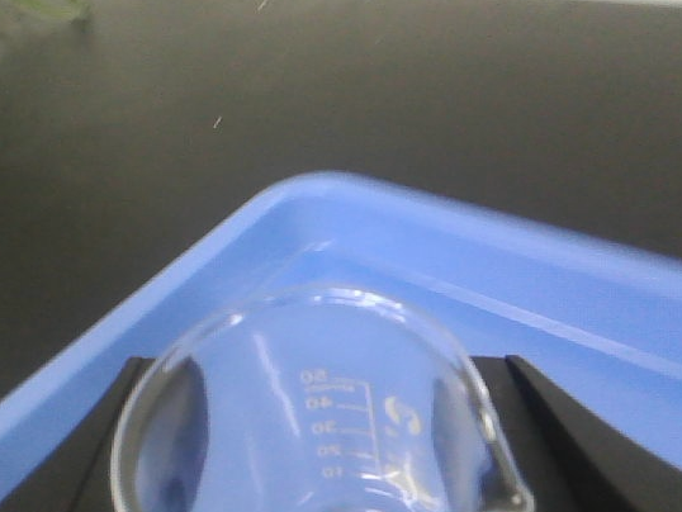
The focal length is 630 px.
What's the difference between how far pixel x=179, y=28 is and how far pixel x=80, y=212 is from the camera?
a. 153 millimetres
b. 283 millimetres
b
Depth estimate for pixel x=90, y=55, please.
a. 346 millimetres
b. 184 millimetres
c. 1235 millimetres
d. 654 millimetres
d
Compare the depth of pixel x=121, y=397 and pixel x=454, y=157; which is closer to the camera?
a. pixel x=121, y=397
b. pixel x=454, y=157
a
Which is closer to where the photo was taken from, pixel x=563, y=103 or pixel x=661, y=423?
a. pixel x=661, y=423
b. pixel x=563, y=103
a
